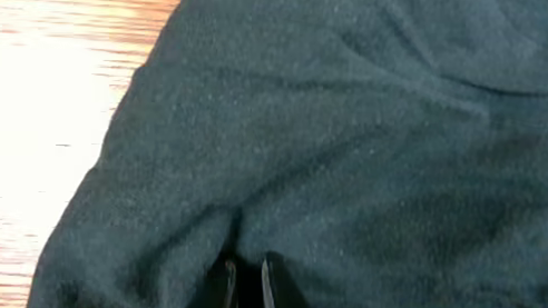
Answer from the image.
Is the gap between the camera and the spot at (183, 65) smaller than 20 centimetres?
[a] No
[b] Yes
b

